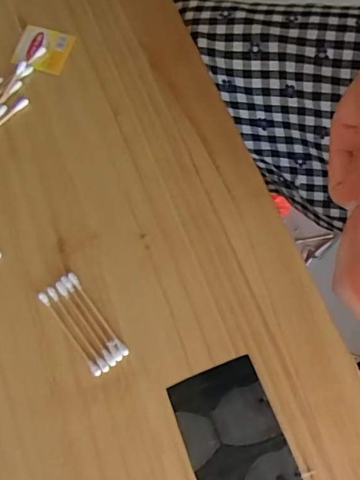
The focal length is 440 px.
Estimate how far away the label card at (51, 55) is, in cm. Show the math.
Edges: (19, 40), (68, 57)
Actual size ≈ 4.3 cm
Apparent size = √((68 - 19)² + (57 - 40)²) = 52 px
Depth = focal length × actual size / apparent size = 440 × 4.3 / 52 = 36.4 cm
